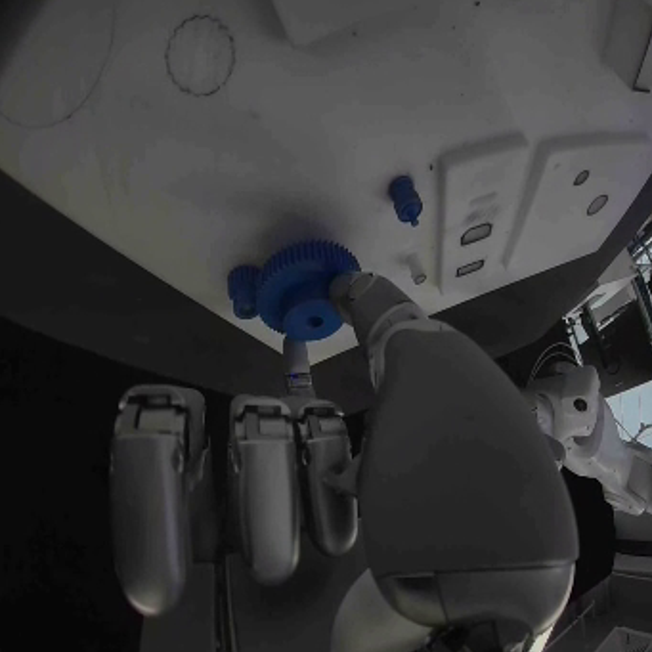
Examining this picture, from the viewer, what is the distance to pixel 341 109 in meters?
0.092

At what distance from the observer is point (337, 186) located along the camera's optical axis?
0.122m

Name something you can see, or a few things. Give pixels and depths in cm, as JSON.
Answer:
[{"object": "short blue peg", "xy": [406, 197], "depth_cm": 12.0}]

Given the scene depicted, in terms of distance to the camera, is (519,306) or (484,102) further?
(519,306)

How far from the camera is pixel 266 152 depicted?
100mm

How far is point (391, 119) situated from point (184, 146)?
0.276 ft

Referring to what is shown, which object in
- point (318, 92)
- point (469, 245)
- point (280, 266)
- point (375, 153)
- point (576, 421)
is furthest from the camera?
point (576, 421)

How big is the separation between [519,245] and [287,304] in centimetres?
18.4

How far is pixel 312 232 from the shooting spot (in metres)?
0.143

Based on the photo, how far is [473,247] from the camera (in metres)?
0.166

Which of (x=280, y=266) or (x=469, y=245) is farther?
(x=469, y=245)

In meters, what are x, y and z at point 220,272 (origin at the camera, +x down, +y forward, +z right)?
(-0.027, 0.147, -0.063)

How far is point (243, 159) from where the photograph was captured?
0.329 ft

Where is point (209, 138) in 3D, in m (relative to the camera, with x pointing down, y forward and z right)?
(-0.060, 0.088, -0.047)

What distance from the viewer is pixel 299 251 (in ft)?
0.435

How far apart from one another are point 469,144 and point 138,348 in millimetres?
260

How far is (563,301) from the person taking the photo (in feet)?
1.063

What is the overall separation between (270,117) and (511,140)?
0.119 m
